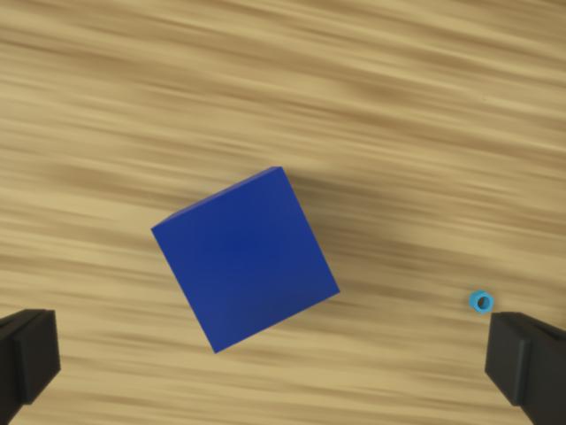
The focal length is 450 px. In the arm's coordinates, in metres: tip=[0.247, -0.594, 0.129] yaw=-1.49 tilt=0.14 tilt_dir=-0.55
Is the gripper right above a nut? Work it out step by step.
Nut: at (486, 302)
Spot straight below the gripper: (263, 285)
Gap right in the picture ≈ 0.113 m
Gap up in the picture ≈ -0.023 m
Picture right, in the arm's axes = (cos(yaw), sin(yaw)) = (cos(-1.49), sin(-1.49)) = (0.081, -0.997)
Picture up, in the arm's axes = (-sin(yaw), cos(yaw)) = (0.997, 0.081)
Move = gap right · picture right + gap up · picture up = 0.113 · (0.081, -0.997) + (-0.023) · (0.997, 0.081) = (-0.014, -0.115) m
Goal = tip + move = (0.247, -0.594) + (-0.014, -0.115) = (0.233, -0.709) m
Distance to move = √((-0.014)² + (-0.115)²) = 0.116 m
Lined up (within 0.02 m)? 0.116 ≥ 0.02, so no
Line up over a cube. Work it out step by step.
Cube: at (246, 258)
Spot straight below the gripper: (263, 285)
Gap right in the picture ≈ -0.006 m
Gap up in the picture ≈ 0.011 m
Picture right, in the arm's axes = (cos(yaw), sin(yaw)) = (cos(-1.49), sin(-1.49)) = (0.081, -0.997)
Picture up, in the arm's axes = (-sin(yaw), cos(yaw)) = (0.997, 0.081)
Move = gap right · picture right + gap up · picture up = -0.006 · (0.081, -0.997) + 0.011 · (0.997, 0.081) = (0.010, 0.007) m
Goal = tip + move = (0.247, -0.594) + (0.010, 0.007) = (0.257, -0.587) m
Distance to move = √(0.010² + 0.007²) = 0.012 m
Lined up before moving (within 0.02 m)? 0.012 < 0.02, so yes
